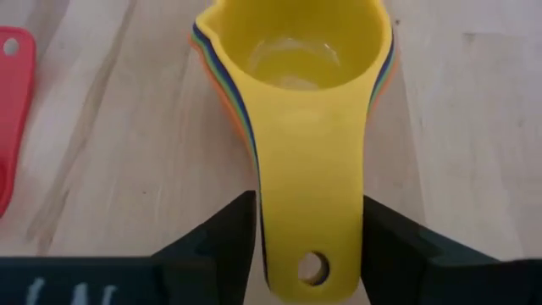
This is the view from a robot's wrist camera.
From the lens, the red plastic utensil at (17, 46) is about 162 mm away.
